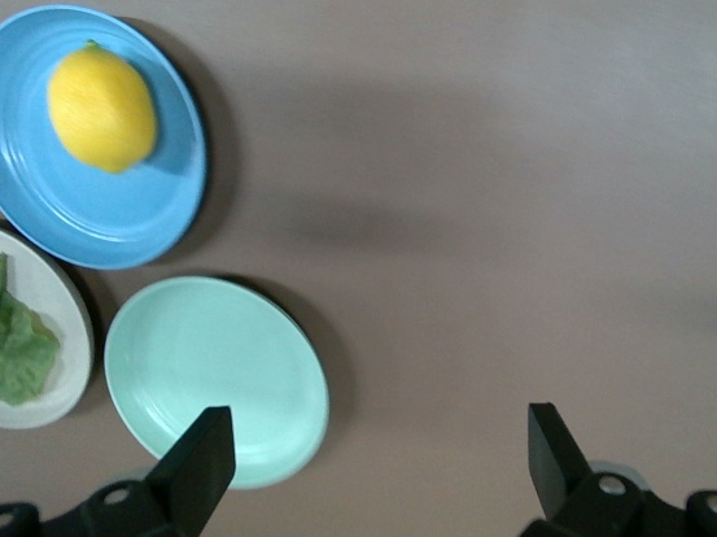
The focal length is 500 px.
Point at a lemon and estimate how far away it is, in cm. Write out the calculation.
Pixel: (101, 109)
Edges: (59, 138), (144, 81)
Size in the image = √((144 - 59)² + (138 - 81)²) = 102 px
Actual size ≈ 6.8 cm
Depth = focal length × actual size / size in the image = 500 × 6.8 / 102 = 33.3 cm
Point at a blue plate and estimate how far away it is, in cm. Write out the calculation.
Pixel: (127, 219)
Edges: (102, 13), (102, 269)
Size in the image = 269 - 13 = 256 px
Actual size ≈ 19.2 cm
Depth = focal length × actual size / size in the image = 500 × 19.2 / 256 = 37.5 cm
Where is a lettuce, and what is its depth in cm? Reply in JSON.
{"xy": [17, 349], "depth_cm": 43.8}
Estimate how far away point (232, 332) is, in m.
0.418
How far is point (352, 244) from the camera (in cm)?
39.0
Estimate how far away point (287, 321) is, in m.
0.392
